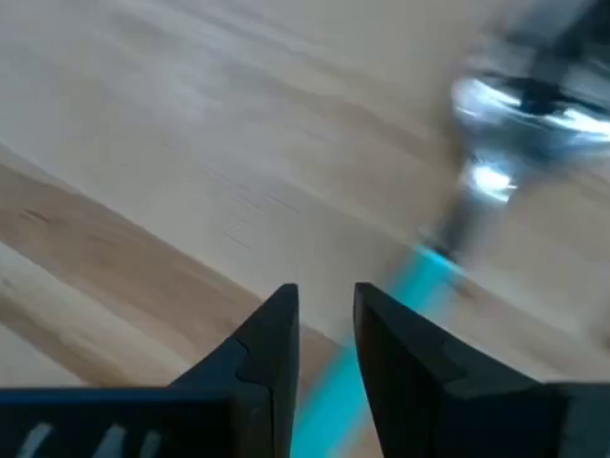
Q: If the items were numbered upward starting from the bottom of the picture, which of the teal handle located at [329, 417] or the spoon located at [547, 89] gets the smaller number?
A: the teal handle
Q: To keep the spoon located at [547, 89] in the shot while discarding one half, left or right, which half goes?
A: left
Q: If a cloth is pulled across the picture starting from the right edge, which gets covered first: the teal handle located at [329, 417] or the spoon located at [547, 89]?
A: the spoon
